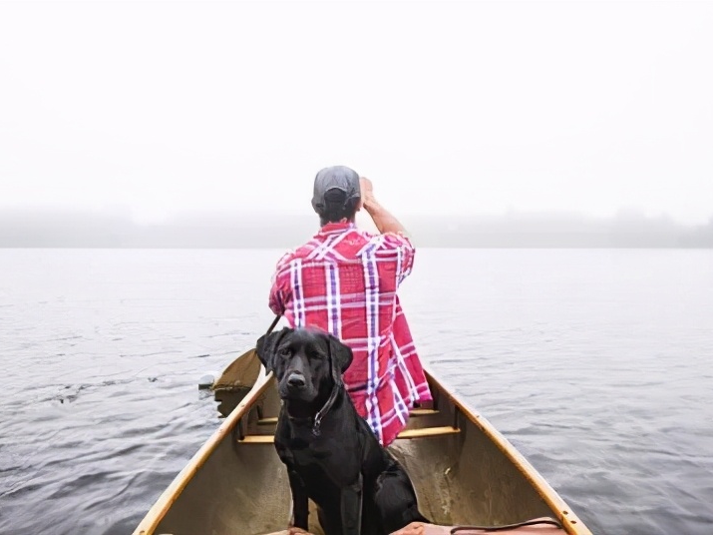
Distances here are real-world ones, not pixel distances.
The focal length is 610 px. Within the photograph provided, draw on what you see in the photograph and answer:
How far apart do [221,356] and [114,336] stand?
299 inches

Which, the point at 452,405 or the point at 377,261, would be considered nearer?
the point at 377,261

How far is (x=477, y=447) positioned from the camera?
5193 mm

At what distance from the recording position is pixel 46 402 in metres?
14.0

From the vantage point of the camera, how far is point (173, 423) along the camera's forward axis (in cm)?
1209

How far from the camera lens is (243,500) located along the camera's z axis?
16.6 ft

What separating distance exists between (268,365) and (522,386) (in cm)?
1338

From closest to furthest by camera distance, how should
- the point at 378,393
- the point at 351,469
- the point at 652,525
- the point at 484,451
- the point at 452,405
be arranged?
the point at 351,469 → the point at 378,393 → the point at 484,451 → the point at 452,405 → the point at 652,525

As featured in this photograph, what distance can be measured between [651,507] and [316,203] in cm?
729

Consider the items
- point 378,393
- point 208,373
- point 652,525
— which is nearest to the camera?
point 378,393

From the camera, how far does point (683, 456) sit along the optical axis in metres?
10.6

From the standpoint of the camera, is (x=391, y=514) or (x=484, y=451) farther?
(x=484, y=451)

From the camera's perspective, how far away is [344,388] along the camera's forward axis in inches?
136

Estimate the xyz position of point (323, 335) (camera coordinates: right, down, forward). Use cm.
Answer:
(-18, 37, 332)

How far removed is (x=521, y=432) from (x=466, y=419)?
6792 millimetres

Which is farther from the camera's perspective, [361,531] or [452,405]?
[452,405]

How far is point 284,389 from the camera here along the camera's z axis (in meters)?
3.13

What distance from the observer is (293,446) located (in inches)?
135

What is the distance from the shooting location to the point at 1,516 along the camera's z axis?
7953 millimetres

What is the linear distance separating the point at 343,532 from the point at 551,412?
10801 mm

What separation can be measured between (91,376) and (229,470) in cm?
1387

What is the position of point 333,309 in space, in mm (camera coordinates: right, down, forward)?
(-140, 258, 3701)

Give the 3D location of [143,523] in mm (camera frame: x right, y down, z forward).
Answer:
(-1159, 1390, 3288)
